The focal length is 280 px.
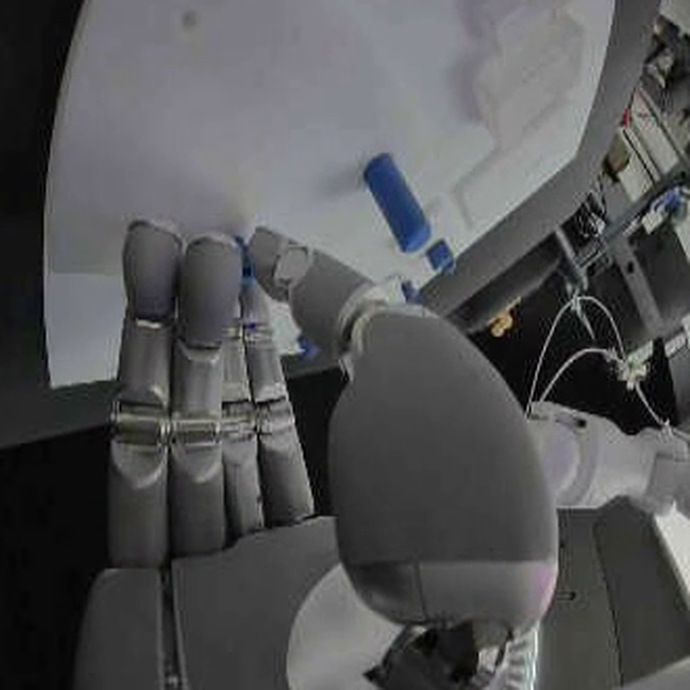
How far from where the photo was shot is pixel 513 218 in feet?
1.157

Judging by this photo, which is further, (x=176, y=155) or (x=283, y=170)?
(x=283, y=170)

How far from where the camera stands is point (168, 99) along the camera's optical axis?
2.24 inches

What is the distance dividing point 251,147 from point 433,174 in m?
0.130

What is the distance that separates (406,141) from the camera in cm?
13.2

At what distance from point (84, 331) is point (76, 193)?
0.256 ft

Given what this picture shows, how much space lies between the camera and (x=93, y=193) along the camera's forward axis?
0.200 feet

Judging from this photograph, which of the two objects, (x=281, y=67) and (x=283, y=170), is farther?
(x=283, y=170)

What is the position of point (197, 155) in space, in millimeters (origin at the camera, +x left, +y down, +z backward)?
(48, -52, -77)

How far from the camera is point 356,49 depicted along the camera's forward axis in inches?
3.03

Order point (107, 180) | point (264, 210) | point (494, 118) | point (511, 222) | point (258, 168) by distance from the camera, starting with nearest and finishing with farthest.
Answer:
1. point (107, 180)
2. point (258, 168)
3. point (264, 210)
4. point (494, 118)
5. point (511, 222)

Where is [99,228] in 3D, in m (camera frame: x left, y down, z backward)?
(0.086, -0.035, -0.072)

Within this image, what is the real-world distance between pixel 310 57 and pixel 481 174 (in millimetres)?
174

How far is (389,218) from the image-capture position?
0.389 feet

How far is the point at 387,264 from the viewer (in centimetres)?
25.6

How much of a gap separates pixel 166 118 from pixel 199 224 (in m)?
0.045

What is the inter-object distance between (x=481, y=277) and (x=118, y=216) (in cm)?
64.8

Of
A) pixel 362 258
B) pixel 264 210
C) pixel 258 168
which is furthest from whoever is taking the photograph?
pixel 362 258

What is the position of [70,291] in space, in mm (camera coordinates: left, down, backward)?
(116, -20, -82)

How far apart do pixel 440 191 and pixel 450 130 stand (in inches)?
2.12

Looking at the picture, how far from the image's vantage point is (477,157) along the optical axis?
7.12 inches

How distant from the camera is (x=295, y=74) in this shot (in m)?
0.074

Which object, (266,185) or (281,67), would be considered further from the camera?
(266,185)
